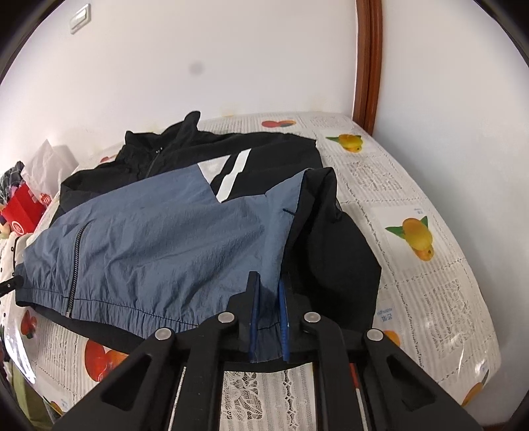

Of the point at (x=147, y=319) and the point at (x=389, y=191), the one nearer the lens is the point at (x=147, y=319).
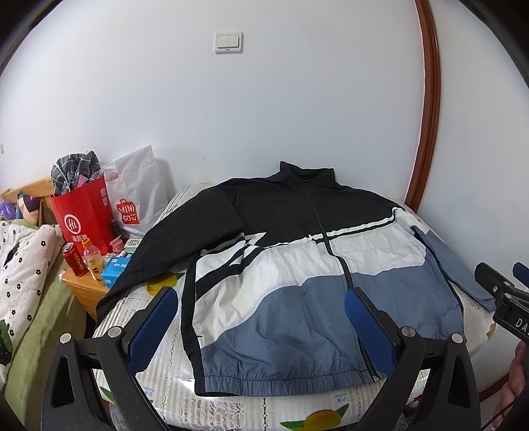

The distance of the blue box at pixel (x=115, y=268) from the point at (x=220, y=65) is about 28.2in.
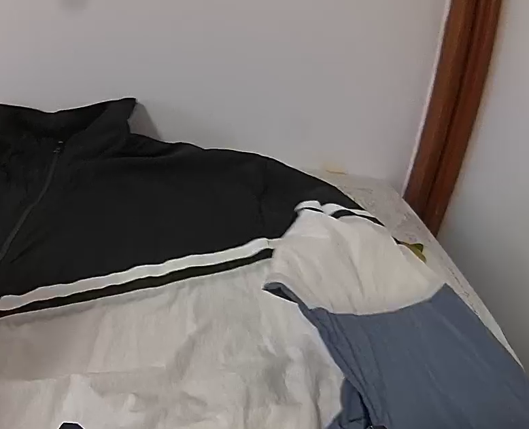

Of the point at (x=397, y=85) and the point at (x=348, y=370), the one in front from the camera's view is the point at (x=348, y=370).
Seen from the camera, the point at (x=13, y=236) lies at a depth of 14.1in.
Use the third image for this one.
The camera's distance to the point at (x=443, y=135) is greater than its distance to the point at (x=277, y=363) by 12.0in.
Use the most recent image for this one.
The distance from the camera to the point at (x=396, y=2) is 20.8in.
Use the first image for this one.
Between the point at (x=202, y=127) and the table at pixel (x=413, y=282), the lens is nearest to the table at pixel (x=413, y=282).
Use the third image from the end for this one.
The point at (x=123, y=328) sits 5.4in from the camera.
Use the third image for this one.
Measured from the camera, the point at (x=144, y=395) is 8.7in away.
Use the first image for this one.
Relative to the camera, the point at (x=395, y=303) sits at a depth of 6.3in.
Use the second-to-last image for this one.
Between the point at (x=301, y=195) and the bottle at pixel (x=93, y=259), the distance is 27.3in.
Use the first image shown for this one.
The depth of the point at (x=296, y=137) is 13.8in.
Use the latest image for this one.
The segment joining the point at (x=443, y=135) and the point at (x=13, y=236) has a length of 22.0in.
